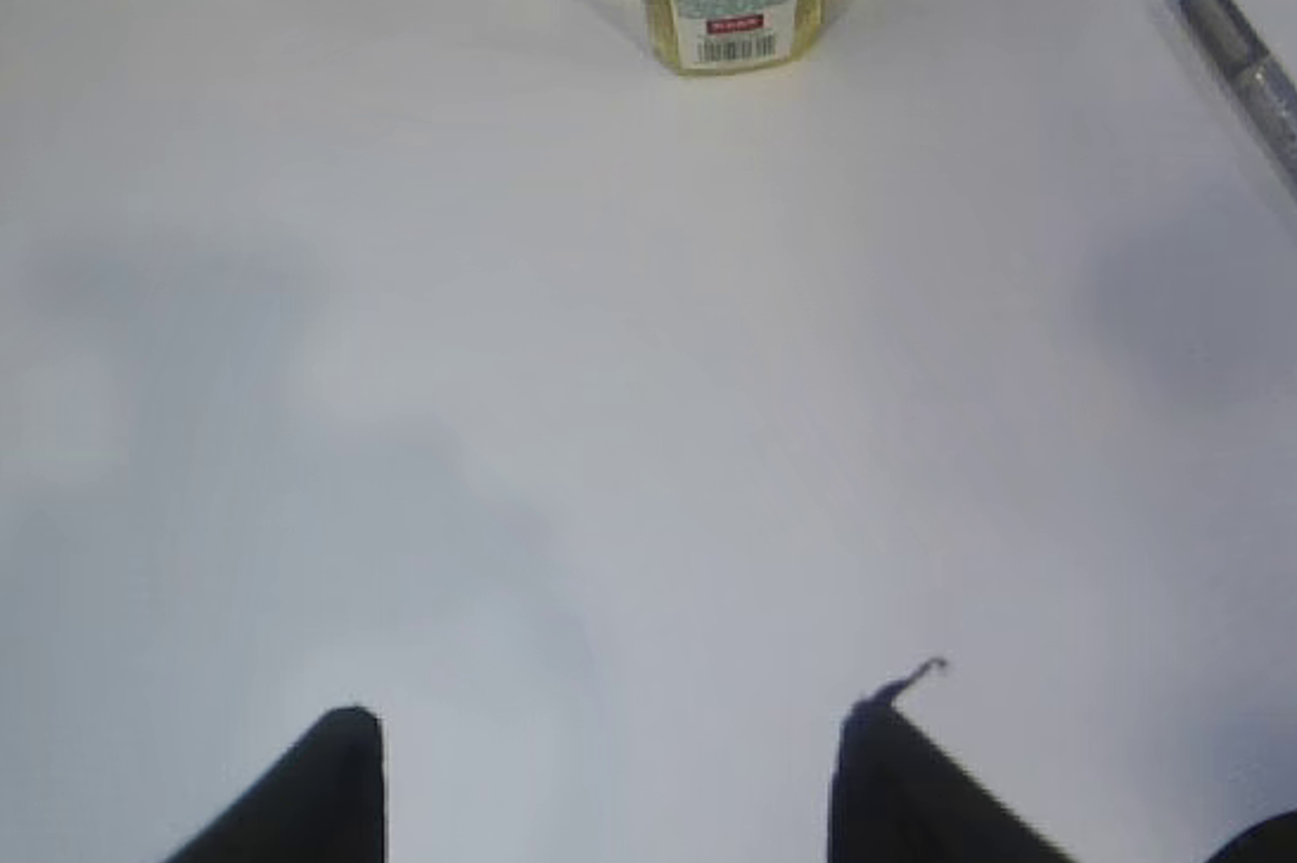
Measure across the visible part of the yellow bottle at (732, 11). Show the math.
Real size: about 5.8 cm
Edge pixels: (648, 11), (823, 11)
Apparent size = 823 - 648 = 175 px
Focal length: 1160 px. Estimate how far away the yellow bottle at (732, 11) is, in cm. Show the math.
Depth = focal length * real size / apparent size = 1160 * 5.8 / 175 = 38.4 cm
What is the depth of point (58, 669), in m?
0.41
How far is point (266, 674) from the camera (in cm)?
40.3
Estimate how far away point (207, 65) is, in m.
0.44
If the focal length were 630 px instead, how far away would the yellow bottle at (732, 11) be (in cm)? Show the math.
Depth = focal length * real size / apparent size = 630 * 5.8 / 175 = 20.9 cm
